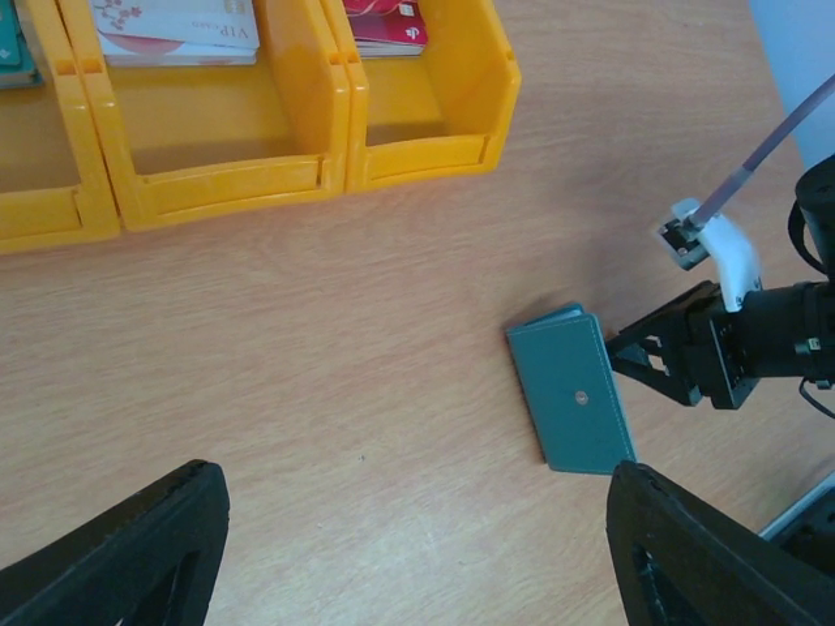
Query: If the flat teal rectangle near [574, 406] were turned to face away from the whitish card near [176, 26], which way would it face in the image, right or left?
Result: right
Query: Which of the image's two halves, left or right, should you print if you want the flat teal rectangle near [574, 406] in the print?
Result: right
